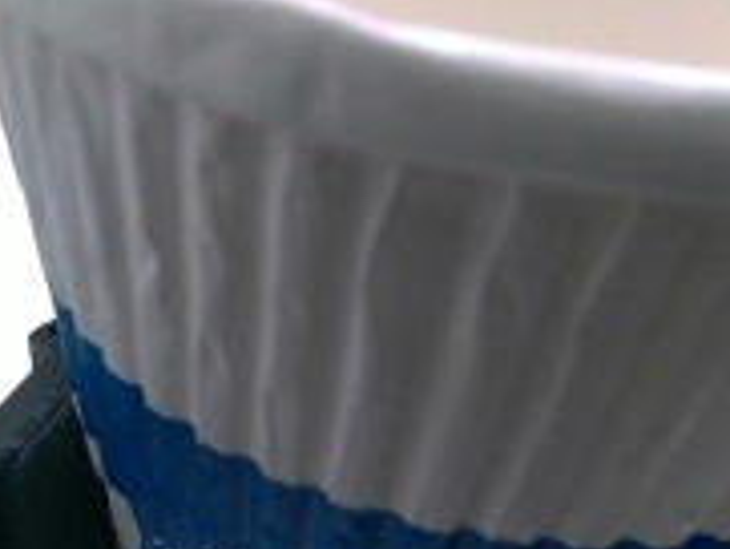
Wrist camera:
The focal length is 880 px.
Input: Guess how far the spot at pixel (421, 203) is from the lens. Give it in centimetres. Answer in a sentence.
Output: The spot at pixel (421, 203) sits about 4.3 cm away.
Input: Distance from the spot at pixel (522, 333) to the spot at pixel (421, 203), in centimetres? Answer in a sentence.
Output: It's about 0.9 cm.
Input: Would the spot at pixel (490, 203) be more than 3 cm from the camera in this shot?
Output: yes
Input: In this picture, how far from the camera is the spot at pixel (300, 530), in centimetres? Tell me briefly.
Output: About 6.0 cm from the camera.
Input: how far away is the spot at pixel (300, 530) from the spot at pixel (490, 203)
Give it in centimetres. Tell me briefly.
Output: approx 2.9 cm
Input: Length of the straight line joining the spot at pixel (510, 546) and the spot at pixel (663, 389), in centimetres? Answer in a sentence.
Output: My estimate is 1.6 cm.
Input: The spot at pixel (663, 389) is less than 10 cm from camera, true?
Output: yes
